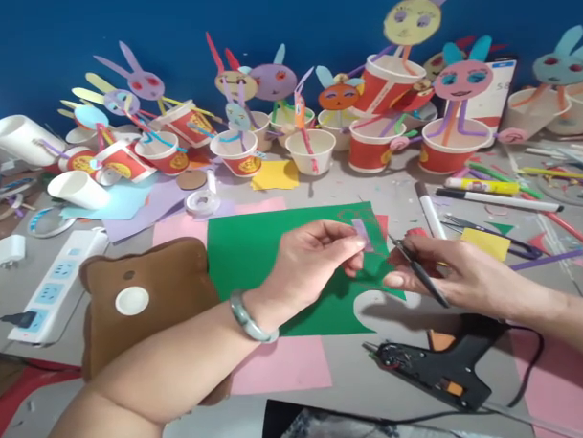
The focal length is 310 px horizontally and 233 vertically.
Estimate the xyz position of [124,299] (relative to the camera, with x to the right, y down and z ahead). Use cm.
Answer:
(-19.1, 12.1, 34.3)

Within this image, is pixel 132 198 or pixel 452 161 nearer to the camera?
pixel 452 161

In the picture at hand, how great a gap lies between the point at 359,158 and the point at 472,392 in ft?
1.121

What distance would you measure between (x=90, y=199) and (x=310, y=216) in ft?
1.230

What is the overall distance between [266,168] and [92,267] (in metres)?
0.314

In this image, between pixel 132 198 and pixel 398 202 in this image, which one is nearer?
pixel 398 202

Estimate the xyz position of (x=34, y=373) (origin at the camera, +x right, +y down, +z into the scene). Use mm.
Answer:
(-586, 464, 692)

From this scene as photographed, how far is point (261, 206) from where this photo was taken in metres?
0.450

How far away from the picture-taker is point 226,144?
0.461 meters

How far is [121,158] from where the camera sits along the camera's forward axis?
457mm

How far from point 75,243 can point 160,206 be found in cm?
14.2

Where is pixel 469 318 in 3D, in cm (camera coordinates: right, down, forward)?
(17.6, 13.0, 35.1)

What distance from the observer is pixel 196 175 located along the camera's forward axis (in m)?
0.510

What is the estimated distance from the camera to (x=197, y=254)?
39.5 cm

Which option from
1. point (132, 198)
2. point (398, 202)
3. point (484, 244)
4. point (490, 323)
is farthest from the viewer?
point (132, 198)

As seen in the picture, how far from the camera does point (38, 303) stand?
1.281 ft

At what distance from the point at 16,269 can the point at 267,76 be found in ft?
1.841

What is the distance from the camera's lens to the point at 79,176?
1.475 ft

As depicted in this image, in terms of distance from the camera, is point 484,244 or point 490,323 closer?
point 490,323

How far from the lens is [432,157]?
1.381 ft

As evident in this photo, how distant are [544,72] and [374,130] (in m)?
0.193

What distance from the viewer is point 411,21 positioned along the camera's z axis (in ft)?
1.014

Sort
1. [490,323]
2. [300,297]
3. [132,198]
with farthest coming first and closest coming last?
[132,198] → [490,323] → [300,297]
